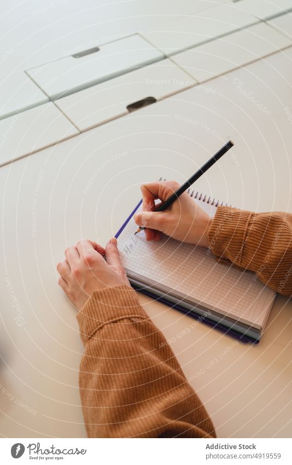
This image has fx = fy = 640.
Between the black pencil and the sweater sleeve at 133,374, the lens is nearest to the sweater sleeve.
Between the ribbed sweater cuff at 107,309 and the spiral binding, the one that lies farther from the camera is the spiral binding.
The direct distance between the ribbed sweater cuff at 107,309 and the black pencil at 193,178 works out to 19.6 cm.
By my estimate, the notebook is 75.8 cm from the camera.
The direct distance between the spot at 155,263 and the spot at 91,318 works out to 11.3 cm.
The depth of the spot at 152,339 is 69.8 cm.
The picture puts the spot at 244,365 at a depth of 71.0 cm.
Measured in 3D, the distance from the sweater sleeve at 133,374 to the spiral binding at 205,198 is 28.6 cm.
